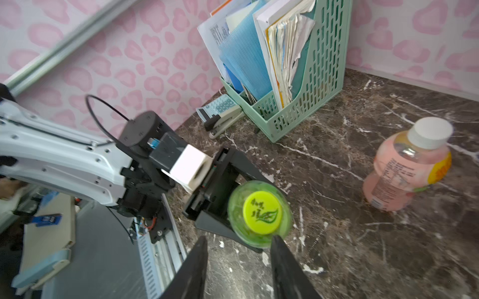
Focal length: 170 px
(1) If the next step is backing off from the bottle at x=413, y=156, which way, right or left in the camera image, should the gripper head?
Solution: Left
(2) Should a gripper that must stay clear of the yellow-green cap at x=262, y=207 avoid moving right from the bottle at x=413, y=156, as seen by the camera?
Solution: No
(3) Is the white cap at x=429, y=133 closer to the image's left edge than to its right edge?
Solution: No
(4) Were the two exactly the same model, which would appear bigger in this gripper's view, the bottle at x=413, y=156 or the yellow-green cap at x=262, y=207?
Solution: The yellow-green cap
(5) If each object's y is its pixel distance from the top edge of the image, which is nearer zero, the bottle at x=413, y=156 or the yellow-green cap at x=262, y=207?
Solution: The bottle
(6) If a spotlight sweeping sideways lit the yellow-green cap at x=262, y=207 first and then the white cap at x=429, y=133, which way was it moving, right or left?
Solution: Right
